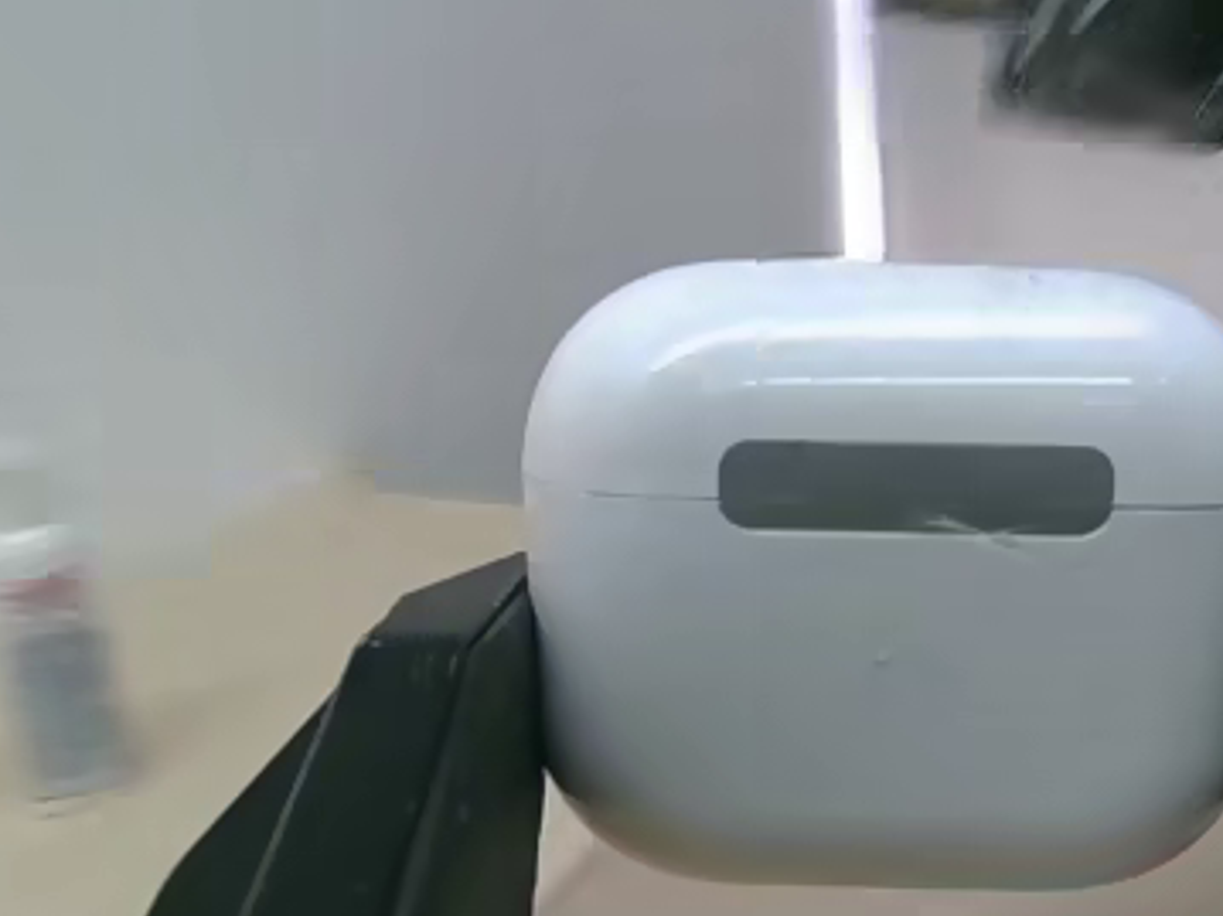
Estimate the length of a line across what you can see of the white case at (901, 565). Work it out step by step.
Real size ~ 4.2 cm
Opposite edges: (895, 884), (908, 268)
Size in pixels = sqrt((908 - 895)**2 + (884 - 268)**2) = 616 px
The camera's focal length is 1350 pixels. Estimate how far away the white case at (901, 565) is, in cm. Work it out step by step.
Depth = focal length * real size / size in pixels = 1350 * 4.2 / 616 = 9.2 cm
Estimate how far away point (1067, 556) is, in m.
0.084
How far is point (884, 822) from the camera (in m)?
0.090
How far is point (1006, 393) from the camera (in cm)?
8.2
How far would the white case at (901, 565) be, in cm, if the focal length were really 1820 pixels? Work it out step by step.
Depth = focal length * real size / size in pixels = 1820 * 4.2 / 616 = 12.4 cm
